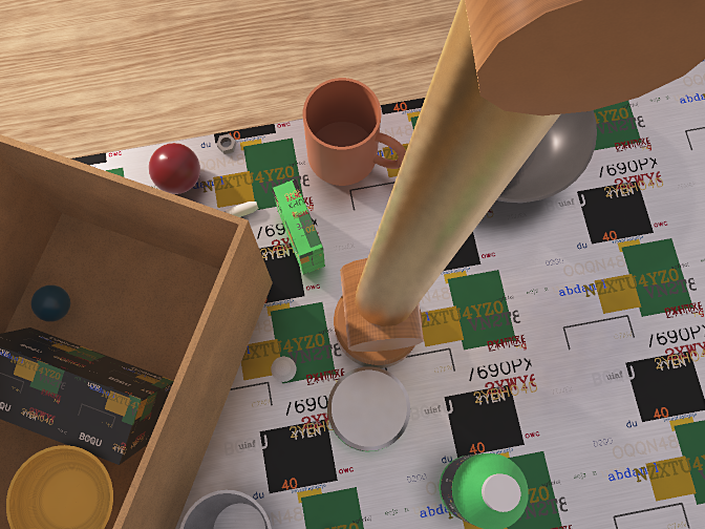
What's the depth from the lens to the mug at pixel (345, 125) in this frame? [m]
It's roughly 0.890 metres from the lens.
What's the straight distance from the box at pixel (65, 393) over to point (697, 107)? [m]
I get 0.765 metres.
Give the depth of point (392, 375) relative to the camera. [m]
The depth is 0.787 metres.
